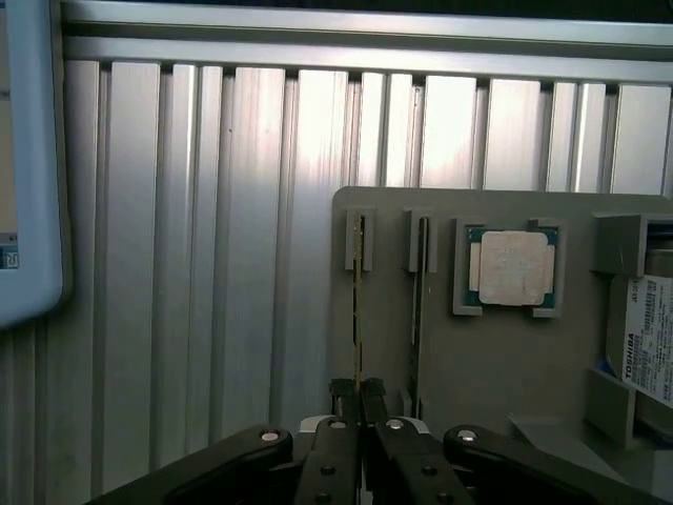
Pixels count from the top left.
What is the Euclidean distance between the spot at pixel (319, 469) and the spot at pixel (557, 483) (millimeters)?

approximately 47 mm

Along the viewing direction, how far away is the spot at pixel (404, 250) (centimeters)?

approximately 25.1 cm

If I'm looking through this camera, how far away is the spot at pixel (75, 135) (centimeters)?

approximately 26.3 cm

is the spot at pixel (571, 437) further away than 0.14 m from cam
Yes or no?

yes

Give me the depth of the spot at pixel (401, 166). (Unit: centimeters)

approximately 25.9 cm

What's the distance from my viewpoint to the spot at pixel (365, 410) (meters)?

approximately 0.120 m

